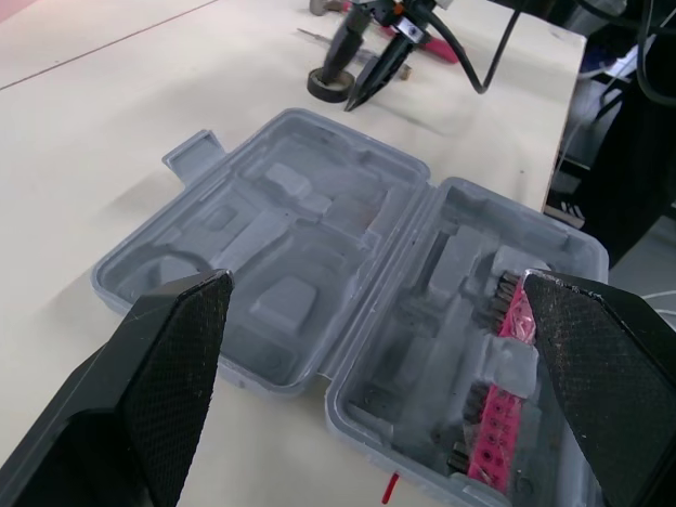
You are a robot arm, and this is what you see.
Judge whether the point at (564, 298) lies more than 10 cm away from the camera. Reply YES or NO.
NO
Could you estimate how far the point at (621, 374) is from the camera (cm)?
approximately 6.8 cm
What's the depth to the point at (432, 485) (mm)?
approximately 170 mm
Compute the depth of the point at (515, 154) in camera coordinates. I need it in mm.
approximately 384 mm
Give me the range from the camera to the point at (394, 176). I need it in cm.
approximately 31.2 cm
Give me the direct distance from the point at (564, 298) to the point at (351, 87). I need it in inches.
approximately 13.0 in
